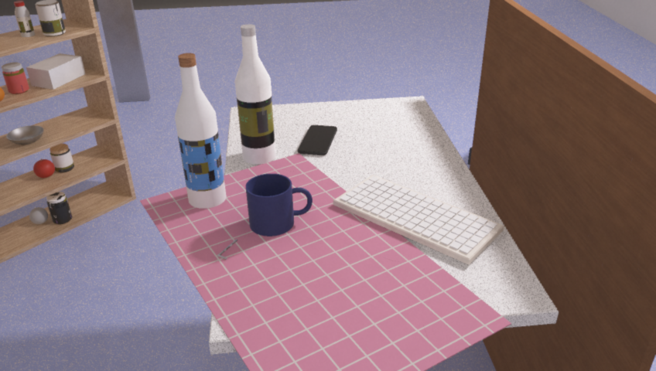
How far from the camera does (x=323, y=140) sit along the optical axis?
4.615ft

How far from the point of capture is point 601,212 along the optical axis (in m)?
1.074

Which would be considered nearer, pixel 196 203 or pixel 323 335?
pixel 323 335

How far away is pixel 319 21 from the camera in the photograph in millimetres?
4811

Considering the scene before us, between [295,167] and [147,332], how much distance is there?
0.881 m

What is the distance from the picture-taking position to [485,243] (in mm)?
1040

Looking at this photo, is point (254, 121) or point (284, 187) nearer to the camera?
point (284, 187)

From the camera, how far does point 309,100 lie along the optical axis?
11.162 feet

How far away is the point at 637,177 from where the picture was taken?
37.71 inches

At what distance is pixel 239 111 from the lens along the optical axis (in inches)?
50.39

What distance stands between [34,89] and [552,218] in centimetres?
180.5

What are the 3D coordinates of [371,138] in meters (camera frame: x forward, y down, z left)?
(1.432, -0.113, -0.106)

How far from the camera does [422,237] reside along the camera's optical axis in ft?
3.465

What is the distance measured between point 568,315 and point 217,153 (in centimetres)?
79.1

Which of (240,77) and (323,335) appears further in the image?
(240,77)

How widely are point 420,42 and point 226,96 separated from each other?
1580 mm

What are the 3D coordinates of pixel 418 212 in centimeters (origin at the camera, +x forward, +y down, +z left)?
(112.4, 5.2, -17.3)

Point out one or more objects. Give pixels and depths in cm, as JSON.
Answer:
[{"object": "bottle", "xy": [199, 140], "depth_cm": 110.0}]
